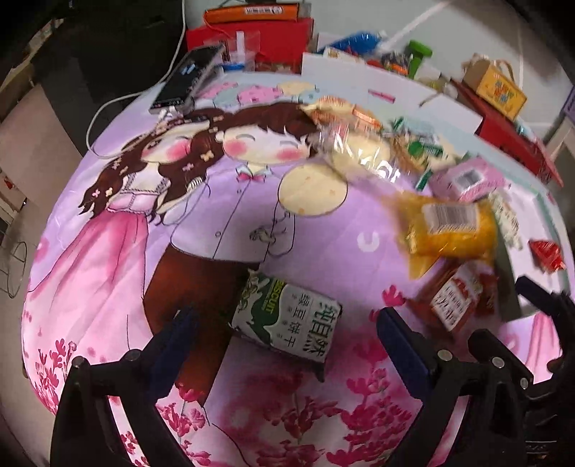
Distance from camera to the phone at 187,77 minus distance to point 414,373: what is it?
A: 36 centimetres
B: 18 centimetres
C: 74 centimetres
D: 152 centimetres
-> B
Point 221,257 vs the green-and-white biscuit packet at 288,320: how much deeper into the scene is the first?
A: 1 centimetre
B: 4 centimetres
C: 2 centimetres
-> B
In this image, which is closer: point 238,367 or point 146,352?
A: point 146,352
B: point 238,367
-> A
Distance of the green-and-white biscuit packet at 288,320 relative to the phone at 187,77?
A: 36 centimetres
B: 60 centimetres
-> A
